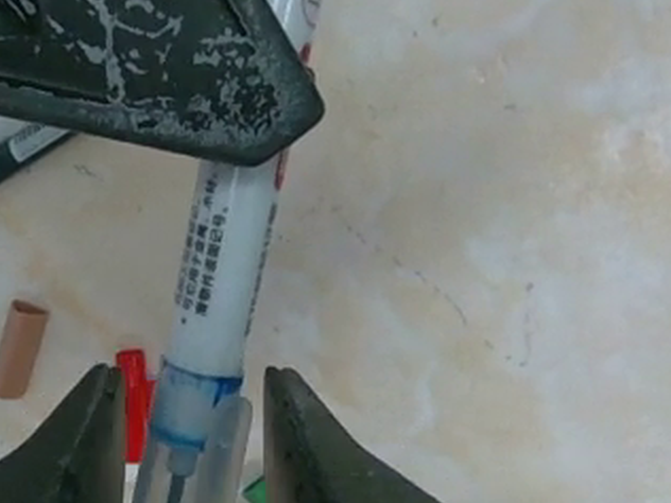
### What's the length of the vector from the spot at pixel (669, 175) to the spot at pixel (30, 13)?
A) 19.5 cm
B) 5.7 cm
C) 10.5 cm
A

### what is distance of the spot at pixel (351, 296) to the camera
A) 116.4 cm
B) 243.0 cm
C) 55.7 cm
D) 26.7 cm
D

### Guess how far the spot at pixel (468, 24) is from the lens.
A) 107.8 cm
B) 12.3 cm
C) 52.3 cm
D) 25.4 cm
D

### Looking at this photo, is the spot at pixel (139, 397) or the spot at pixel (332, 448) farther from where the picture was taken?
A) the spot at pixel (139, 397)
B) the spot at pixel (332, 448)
A

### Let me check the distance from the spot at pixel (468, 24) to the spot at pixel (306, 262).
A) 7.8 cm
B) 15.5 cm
A

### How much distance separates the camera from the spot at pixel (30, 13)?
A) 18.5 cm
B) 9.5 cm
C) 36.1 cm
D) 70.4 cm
B

